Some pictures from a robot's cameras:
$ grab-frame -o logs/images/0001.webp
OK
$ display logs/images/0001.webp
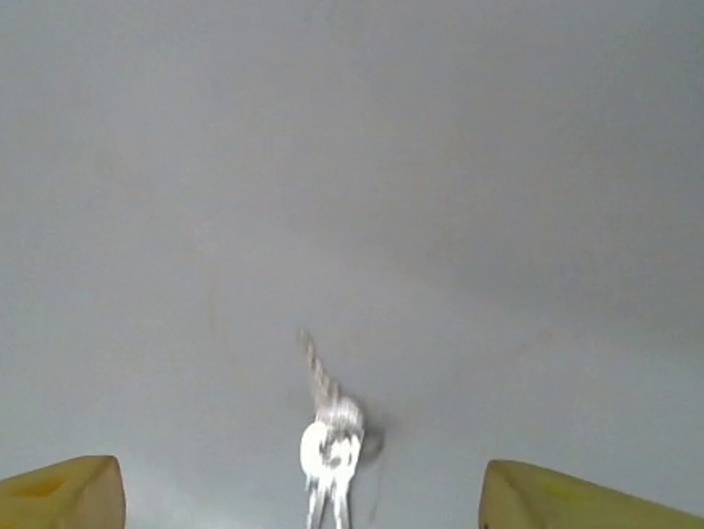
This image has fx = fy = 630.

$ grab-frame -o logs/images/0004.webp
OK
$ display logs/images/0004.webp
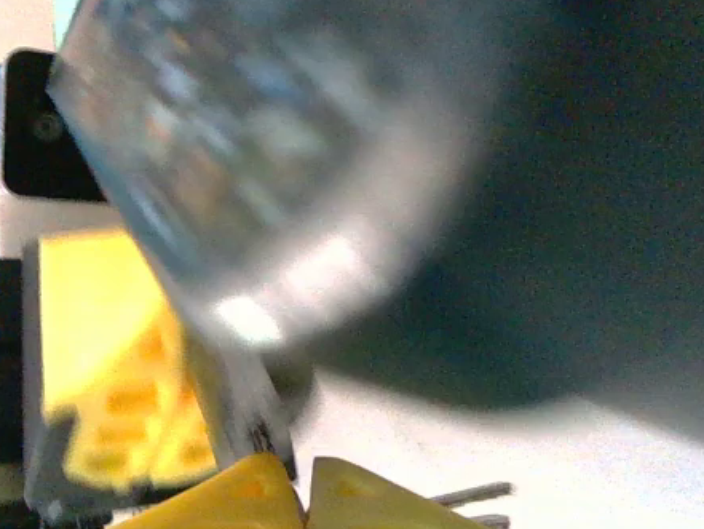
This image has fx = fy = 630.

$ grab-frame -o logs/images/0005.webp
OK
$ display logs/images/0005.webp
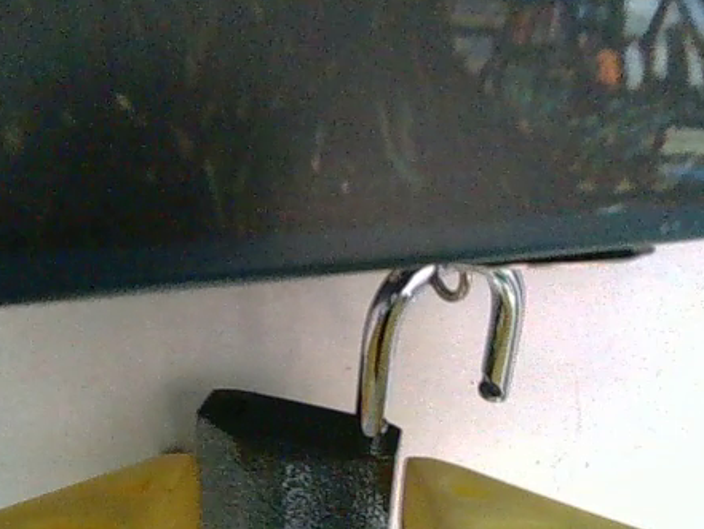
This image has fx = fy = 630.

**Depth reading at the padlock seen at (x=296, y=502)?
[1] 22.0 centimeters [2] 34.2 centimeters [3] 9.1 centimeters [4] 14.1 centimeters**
[3]

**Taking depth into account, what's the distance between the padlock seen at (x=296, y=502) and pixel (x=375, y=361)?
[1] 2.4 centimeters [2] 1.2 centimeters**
[1]

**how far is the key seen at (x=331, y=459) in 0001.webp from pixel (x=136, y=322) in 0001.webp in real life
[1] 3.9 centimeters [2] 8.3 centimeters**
[2]

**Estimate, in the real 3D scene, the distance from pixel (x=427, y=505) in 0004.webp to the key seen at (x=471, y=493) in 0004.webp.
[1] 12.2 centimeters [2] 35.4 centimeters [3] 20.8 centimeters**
[1]

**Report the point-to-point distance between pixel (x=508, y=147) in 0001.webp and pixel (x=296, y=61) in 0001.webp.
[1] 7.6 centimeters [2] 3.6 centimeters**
[1]

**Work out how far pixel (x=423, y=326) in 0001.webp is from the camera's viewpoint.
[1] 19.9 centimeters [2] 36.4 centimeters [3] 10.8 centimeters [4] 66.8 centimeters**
[1]

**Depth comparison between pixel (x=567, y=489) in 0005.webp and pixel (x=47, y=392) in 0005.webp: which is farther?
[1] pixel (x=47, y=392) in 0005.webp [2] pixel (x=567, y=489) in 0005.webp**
[2]

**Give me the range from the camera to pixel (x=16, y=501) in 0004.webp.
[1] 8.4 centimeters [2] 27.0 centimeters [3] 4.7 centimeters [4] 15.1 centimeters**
[4]

